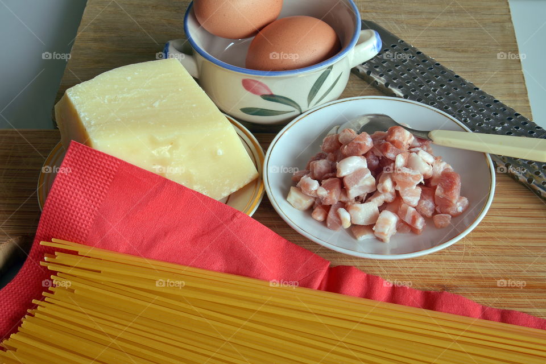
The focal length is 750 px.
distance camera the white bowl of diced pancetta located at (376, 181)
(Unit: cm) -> 45.5
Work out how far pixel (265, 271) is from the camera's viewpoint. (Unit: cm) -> 43.0
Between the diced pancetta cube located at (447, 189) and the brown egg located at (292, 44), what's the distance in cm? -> 13.3
